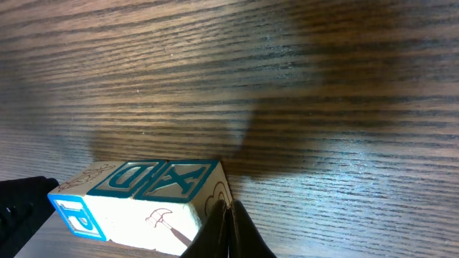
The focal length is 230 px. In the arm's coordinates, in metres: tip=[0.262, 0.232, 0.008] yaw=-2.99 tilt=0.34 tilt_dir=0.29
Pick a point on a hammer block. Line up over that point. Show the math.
Hammer block: at (136, 203)
Spot straight below the gripper: (239, 185)
Offset right in the picture: about -0.035 m
Offset up in the picture: about 0.005 m, after correcting for the viewing angle (in raw pixels, the point is below the landing spot)
Picture right, in the arm's axes = (cos(yaw), sin(yaw)) = (cos(-2.99), sin(-2.99)) = (-0.989, -0.151)
Picture up, in the arm's axes = (-sin(yaw), cos(yaw)) = (0.151, -0.989)
Move = offset right * picture right + offset up * picture up = -0.035 * (-0.989, -0.151) + 0.005 * (0.151, -0.989) = (0.035, 0.000) m
New position = tip + move = (0.262, 0.232) + (0.035, 0.000) = (0.297, 0.232) m
Length of the move = sqrt(0.035^2 + 0.000^2) = 0.035 m
Lined up before the move (within 0.02 m)? 0.035 >= 0.02, so no
